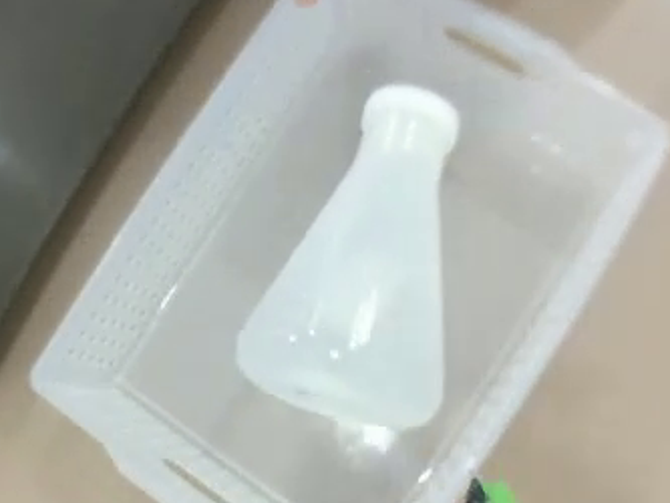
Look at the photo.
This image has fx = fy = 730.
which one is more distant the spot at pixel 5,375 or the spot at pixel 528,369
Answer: the spot at pixel 5,375
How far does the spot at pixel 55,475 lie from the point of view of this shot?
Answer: 41.5 centimetres
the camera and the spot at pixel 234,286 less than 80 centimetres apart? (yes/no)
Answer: yes
